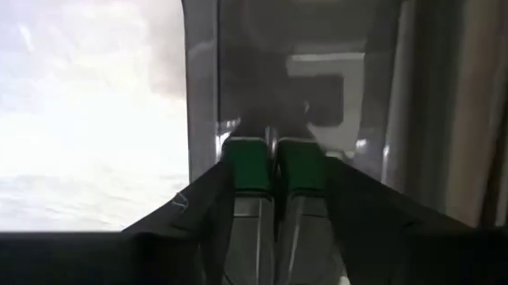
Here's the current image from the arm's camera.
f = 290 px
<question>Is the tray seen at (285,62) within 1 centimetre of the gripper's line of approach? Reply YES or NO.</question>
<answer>NO</answer>
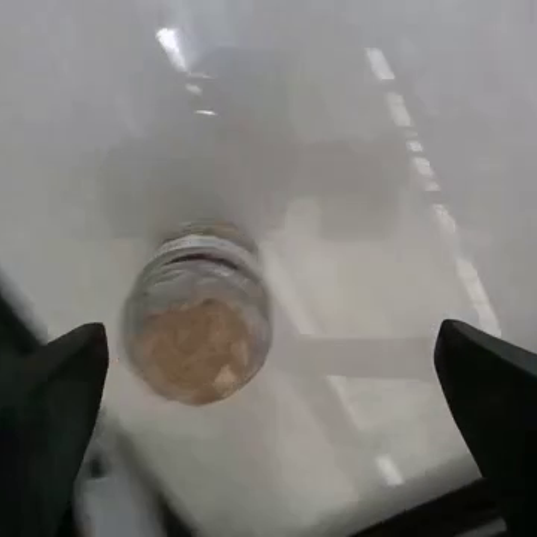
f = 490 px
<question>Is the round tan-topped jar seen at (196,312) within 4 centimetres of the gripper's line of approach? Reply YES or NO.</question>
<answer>YES</answer>
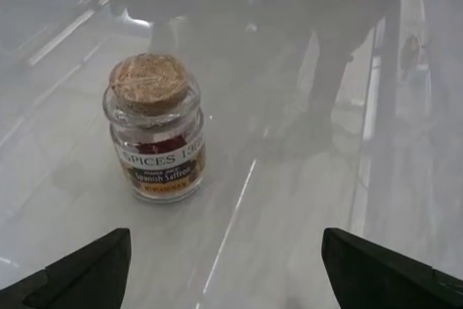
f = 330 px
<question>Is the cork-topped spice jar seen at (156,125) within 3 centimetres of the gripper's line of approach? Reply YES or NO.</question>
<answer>NO</answer>
